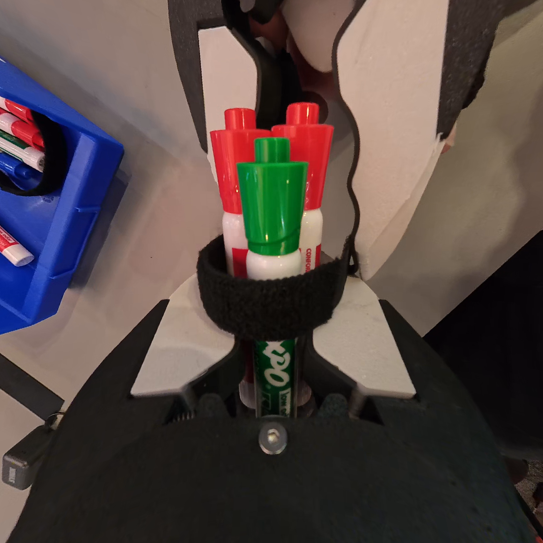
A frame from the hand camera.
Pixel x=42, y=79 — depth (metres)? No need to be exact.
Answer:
0.22m
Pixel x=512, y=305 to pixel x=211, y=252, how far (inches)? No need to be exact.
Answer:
14in
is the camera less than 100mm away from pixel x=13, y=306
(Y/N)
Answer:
N
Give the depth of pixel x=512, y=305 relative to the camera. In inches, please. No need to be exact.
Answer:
11in
